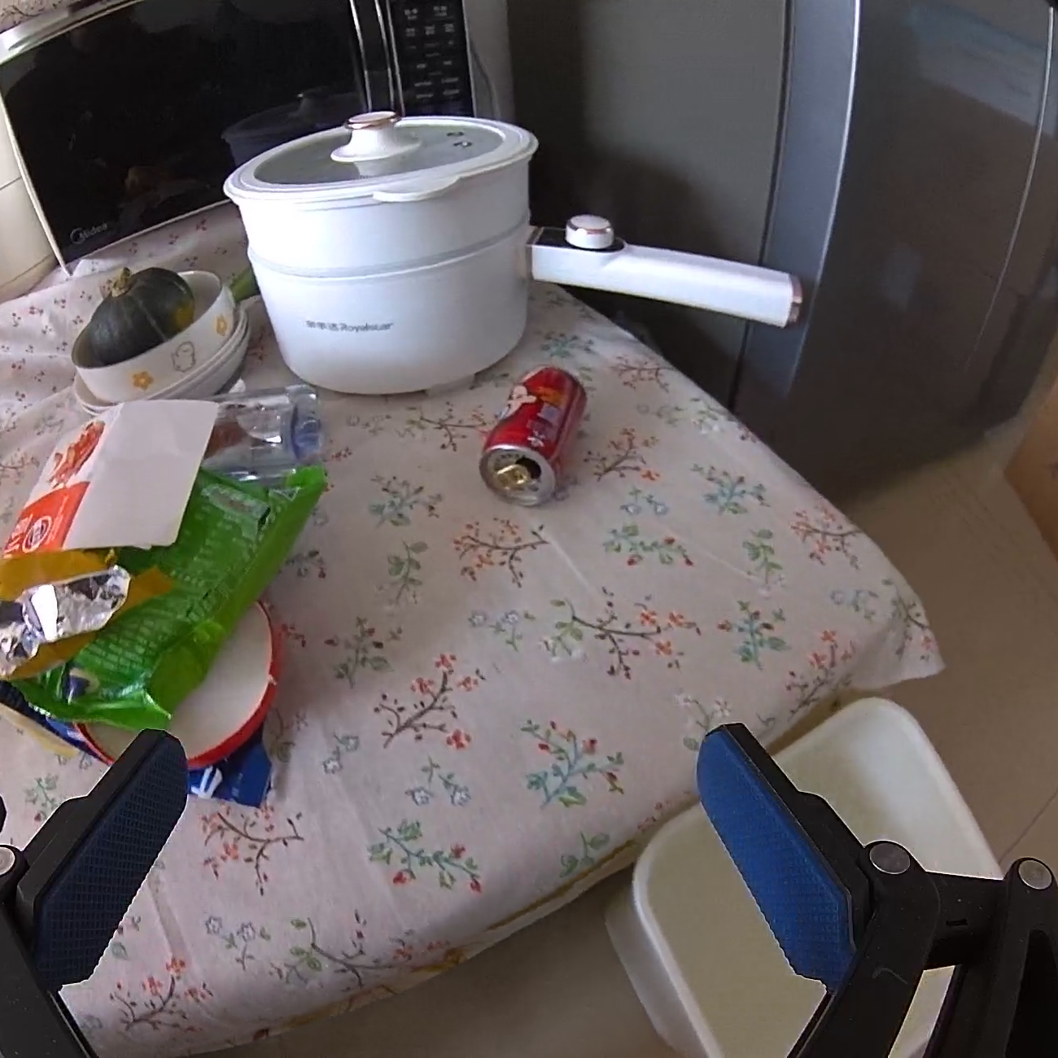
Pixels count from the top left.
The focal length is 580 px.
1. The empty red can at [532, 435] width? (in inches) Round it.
Approximately 2 in.
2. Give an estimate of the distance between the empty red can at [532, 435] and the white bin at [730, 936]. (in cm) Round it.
I'd say 38 cm.
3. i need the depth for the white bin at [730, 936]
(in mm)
Somewhere near 309 mm.
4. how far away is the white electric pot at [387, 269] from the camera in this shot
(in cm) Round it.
Somewhere near 35 cm.
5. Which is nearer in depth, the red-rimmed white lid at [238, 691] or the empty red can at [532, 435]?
the red-rimmed white lid
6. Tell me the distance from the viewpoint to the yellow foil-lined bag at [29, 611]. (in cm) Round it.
Maybe 20 cm.
